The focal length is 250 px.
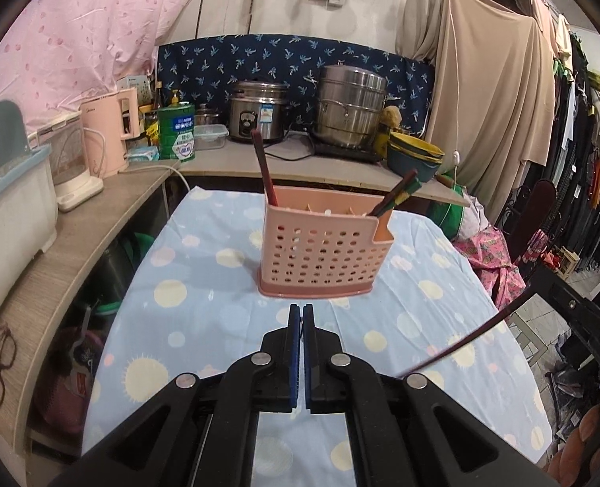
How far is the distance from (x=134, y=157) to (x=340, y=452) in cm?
88.5

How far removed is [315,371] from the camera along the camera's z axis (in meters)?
0.07

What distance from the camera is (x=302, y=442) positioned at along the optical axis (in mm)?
192

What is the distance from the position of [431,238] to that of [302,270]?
0.42 m

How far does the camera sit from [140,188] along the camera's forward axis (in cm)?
47.8

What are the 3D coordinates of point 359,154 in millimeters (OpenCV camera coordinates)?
(227, -343, 882)

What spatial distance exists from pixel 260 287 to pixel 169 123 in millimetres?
596

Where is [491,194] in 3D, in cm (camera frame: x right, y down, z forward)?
(110.0, -28.7, 106.6)

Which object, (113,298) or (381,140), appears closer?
(113,298)

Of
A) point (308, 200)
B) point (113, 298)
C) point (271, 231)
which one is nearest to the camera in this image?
point (271, 231)

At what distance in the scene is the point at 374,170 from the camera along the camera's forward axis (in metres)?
0.86

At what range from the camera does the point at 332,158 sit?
887 millimetres

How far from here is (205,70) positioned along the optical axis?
0.93 m

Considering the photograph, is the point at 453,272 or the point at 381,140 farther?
the point at 381,140

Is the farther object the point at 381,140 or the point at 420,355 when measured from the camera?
the point at 381,140

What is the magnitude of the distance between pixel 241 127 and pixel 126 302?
2.590 ft

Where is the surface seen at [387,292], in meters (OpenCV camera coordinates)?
(0.147, 0.082, 0.387)

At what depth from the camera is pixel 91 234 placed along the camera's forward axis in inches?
12.88

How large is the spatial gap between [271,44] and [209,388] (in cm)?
127.7

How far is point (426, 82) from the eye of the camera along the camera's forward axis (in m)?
0.95

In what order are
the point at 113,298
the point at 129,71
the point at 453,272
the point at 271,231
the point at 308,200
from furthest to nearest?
1. the point at 129,71
2. the point at 113,298
3. the point at 453,272
4. the point at 308,200
5. the point at 271,231

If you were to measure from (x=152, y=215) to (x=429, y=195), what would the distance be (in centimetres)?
95.2

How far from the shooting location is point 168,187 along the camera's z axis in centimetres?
69.8
